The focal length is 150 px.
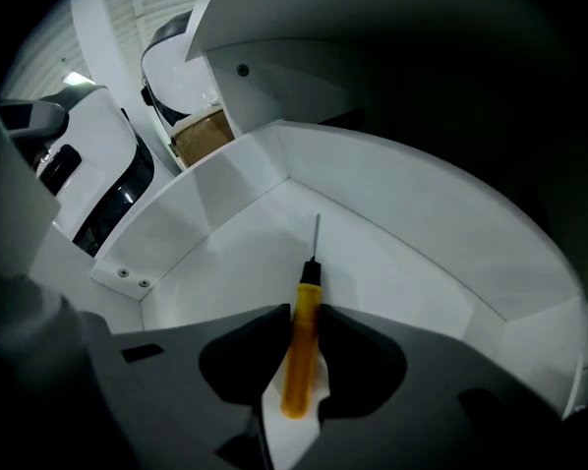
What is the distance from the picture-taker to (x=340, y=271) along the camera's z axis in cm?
12.6

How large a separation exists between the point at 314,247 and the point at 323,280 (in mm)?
35

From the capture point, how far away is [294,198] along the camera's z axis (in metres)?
0.191

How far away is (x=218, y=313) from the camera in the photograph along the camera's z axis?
0.418 ft

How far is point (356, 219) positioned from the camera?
0.152 metres

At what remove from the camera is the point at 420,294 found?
0.317 feet

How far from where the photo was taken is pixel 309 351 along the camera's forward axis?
9.3cm

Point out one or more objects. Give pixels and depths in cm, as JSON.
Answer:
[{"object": "screwdriver", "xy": [300, 358], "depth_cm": 9.1}, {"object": "open white drawer", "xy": [232, 246], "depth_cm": 16.8}]

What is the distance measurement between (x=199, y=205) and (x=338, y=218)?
0.529 feet

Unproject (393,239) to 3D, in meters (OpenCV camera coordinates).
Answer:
(0.099, 0.005, 0.129)

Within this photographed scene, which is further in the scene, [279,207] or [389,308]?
[279,207]

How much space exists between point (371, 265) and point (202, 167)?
7.73 inches

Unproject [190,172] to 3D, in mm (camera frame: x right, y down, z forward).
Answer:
(-110, -65, 133)

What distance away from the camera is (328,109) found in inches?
8.36

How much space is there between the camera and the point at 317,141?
0.418ft

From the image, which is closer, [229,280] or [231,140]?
[229,280]

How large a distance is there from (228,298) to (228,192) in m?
0.122

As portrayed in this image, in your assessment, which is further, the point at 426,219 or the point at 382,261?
the point at 382,261
